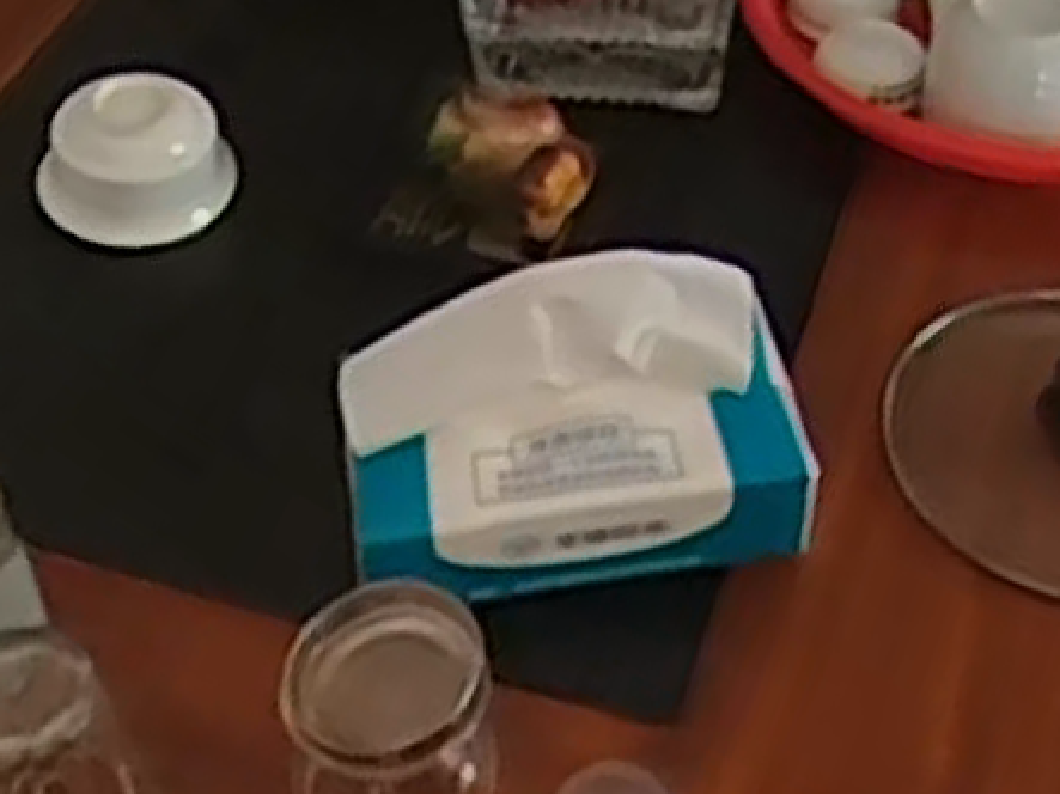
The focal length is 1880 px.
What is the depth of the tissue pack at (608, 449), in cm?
65.1
